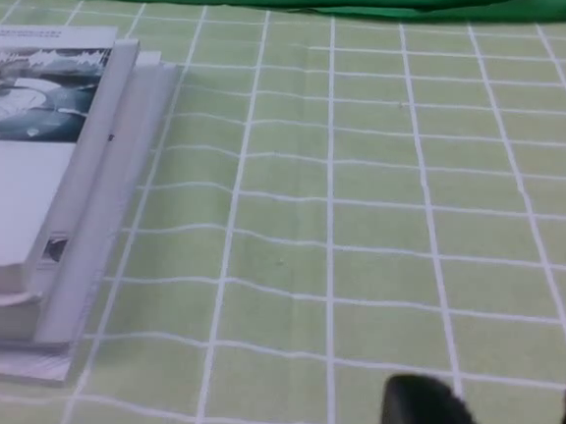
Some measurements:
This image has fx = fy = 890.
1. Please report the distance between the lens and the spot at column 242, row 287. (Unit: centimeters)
approx. 36.8cm
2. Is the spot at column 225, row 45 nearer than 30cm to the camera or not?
no
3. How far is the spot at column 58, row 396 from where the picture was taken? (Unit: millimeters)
approx. 310mm
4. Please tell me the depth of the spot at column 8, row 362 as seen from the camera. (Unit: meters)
approx. 0.321m
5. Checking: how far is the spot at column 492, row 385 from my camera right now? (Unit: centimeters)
approx. 32.8cm
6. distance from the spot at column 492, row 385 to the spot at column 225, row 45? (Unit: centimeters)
approx. 34.2cm
